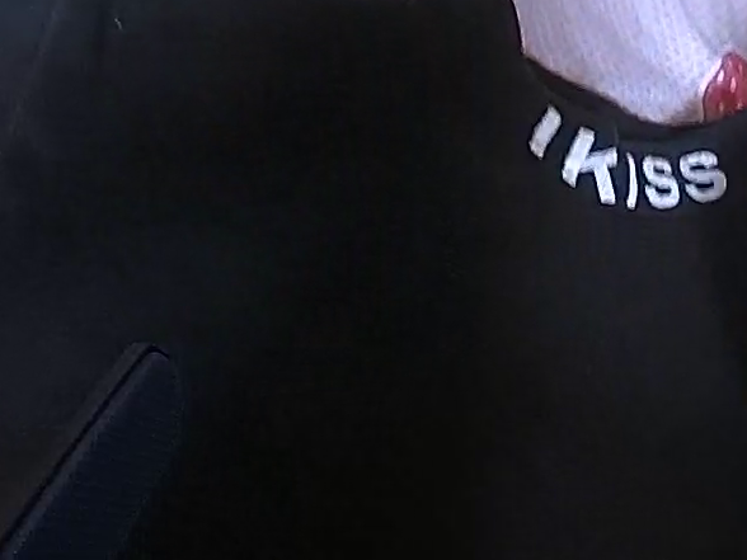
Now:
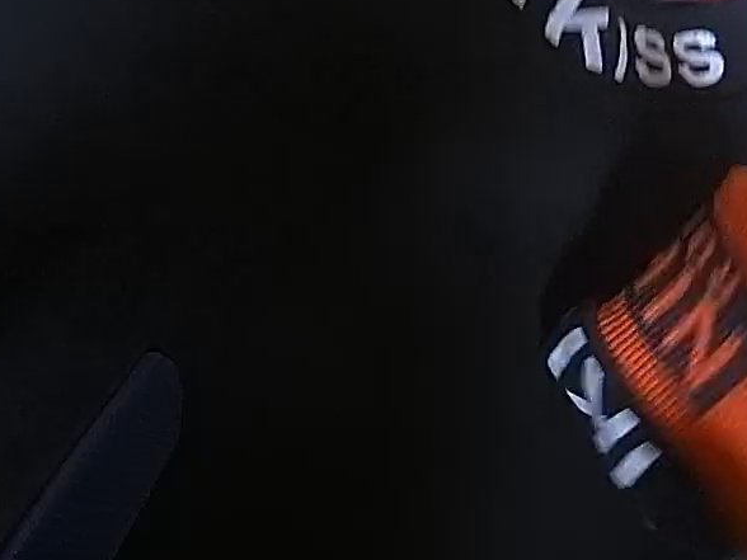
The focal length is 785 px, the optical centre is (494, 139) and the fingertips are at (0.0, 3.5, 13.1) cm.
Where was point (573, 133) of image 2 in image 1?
[596, 259]
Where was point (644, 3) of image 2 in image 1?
[651, 133]
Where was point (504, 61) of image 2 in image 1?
[531, 207]
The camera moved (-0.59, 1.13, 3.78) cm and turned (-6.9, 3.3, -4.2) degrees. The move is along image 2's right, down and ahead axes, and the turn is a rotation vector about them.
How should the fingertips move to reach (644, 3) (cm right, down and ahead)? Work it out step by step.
Same point in image 1: (651, 133)
Lens distortion: too large to triangulate
Depth by eye ≈ 25.4 cm
Right of the camera ≈ 5.0 cm
Down from the camera ≈ -4.5 cm
Offset = (right, down, depth) − fingertips = (5.0, -4.5, 25.4) − (0.0, 3.5, 13.1) = (5.0, -8.0, 12.3) cm
Between the fingers? no
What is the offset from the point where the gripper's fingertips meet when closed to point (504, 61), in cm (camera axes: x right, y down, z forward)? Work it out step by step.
Same point in image 1: (531, 207)
Lens distortion: small
Without the rotation = (531, 207) rotated by (6.9, -3.3, 4.2) degrees = (484, 113)
Shift in y = 113 − 61 = 52 px
Pixels from centre = 113 − 139 = -26 px
Depth = (focal length × move down − pixels from centre × move ahead) / shift = (785 × 1.13 − (-26) × 3.78) / 52 = (887.05 − (-98.28)) / 52 = 985.33 / 52 = 18.9 cm
Right of the camera = (x − centre x) × depth / focal length = (504 − 494) × 18.9 / 785 = 0.2 cm
Down from the camera = (y − centre y) × depth / focal length = (61 − 139) × 18.9 / 785 = -1.9 cm
Offset = (right, down, depth) − fingertips = (0.2, -1.9, 18.9) − (0.0, 3.5, 13.1) = (0.2, -5.4, 5.8) cm
Between the fingers? no
